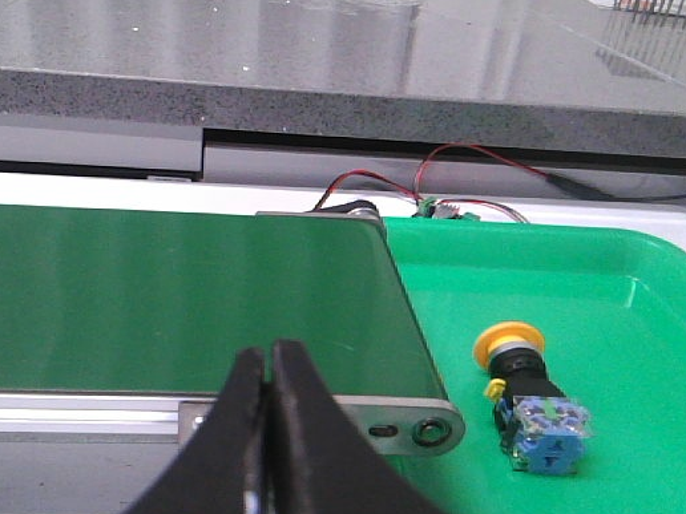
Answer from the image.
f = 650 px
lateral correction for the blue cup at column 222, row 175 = not visible
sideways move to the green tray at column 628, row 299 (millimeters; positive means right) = 248
